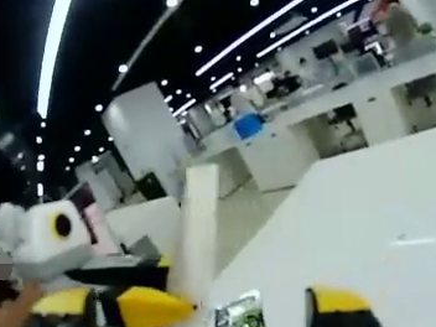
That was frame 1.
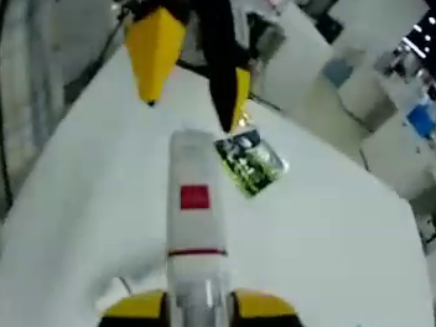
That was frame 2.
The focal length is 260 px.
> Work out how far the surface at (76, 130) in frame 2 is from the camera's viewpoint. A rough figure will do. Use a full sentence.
Measured from the camera, the surface at (76, 130) in frame 2 is 33 cm away.
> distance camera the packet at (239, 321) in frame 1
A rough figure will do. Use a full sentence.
The camera is separated from the packet at (239, 321) in frame 1 by 47 cm.
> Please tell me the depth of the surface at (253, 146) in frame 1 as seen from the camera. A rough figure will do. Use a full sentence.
The surface at (253, 146) in frame 1 lies at roughly 302 cm from the camera.
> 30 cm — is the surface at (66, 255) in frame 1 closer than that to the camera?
yes
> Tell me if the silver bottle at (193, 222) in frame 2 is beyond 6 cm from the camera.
yes
